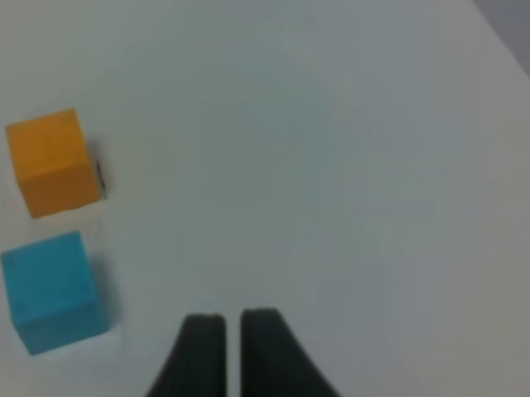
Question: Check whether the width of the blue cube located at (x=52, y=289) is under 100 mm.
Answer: yes

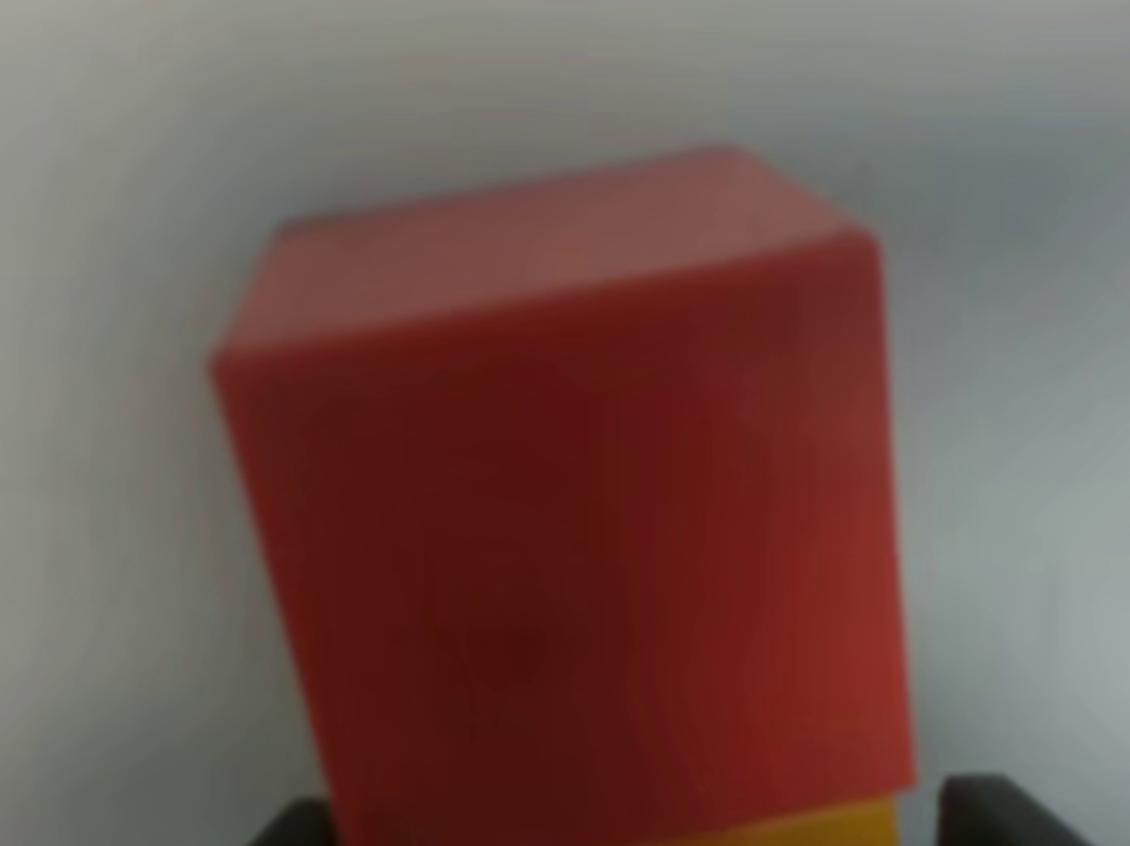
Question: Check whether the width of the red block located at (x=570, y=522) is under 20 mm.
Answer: no

